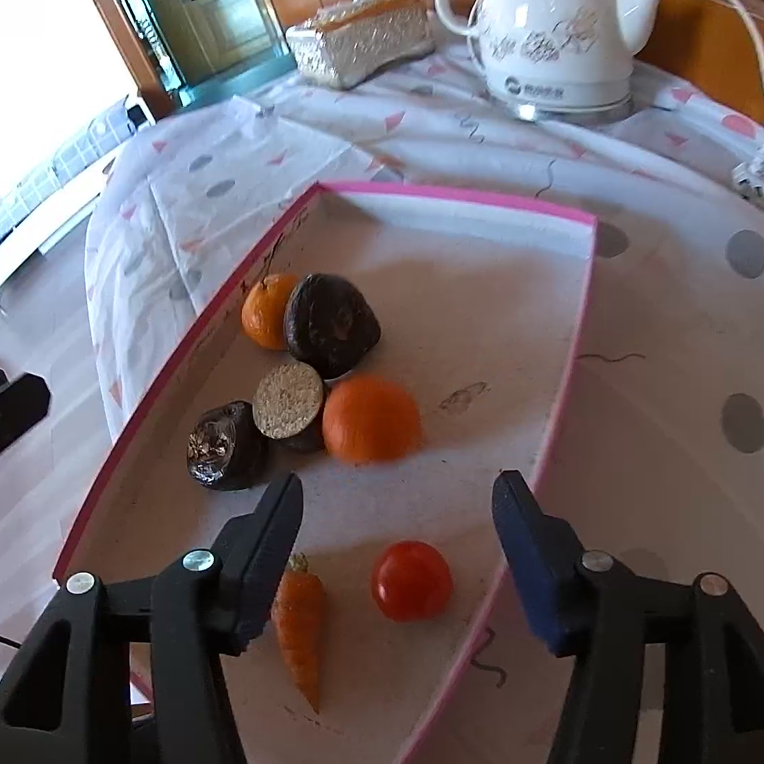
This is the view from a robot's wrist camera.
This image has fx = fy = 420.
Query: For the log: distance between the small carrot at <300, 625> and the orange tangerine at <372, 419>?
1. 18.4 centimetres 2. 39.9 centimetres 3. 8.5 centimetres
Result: 3. 8.5 centimetres
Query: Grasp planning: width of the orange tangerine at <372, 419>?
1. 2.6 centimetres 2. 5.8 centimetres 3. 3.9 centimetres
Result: 3. 3.9 centimetres
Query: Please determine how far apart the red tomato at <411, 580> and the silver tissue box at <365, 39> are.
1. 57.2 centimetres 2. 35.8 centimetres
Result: 1. 57.2 centimetres
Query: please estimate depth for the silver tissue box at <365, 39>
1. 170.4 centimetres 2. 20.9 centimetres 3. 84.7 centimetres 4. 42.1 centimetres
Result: 4. 42.1 centimetres
